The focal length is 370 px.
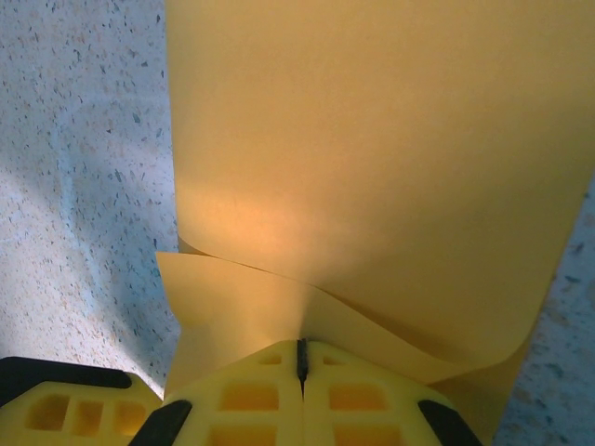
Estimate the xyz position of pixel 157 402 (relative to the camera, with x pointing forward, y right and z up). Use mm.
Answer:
(122, -48, -60)

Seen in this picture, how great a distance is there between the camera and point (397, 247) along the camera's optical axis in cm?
7.2

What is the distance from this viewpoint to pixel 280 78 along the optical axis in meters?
0.079

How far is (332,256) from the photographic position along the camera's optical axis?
0.269 ft

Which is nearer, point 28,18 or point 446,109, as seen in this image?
point 446,109

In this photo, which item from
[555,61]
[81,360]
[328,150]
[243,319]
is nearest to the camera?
[555,61]

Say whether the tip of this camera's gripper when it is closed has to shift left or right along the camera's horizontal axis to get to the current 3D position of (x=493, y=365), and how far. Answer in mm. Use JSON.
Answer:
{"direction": "right", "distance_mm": 34}

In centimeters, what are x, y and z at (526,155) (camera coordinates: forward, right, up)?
(5.5, 3.5, 1.1)

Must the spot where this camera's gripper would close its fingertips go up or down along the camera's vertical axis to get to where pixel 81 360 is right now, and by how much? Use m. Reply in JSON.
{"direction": "down", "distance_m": 0.044}

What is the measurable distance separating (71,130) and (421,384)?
15.8 cm

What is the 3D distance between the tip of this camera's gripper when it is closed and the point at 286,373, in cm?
2.2

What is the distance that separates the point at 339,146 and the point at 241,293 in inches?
2.04

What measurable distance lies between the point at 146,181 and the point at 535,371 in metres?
0.117

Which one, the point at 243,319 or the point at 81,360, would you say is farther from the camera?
the point at 81,360

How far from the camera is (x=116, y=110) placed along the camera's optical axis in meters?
0.124

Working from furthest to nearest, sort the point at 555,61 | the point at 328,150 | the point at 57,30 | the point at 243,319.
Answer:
the point at 57,30 > the point at 243,319 > the point at 328,150 > the point at 555,61

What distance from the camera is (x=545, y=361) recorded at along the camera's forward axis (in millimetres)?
61

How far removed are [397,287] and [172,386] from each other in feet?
0.352

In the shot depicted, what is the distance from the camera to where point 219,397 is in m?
0.065

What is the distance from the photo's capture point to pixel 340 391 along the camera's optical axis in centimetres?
7.0

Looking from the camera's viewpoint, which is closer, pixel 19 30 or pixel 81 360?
pixel 19 30

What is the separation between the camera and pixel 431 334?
0.071m

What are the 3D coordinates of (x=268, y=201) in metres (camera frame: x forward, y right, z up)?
(0.089, -0.007, 0.006)

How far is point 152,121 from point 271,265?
61 millimetres

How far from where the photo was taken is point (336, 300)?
8.4 cm

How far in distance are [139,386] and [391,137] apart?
0.115 m

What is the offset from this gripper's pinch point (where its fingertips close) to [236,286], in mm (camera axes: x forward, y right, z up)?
(10, -19, 18)
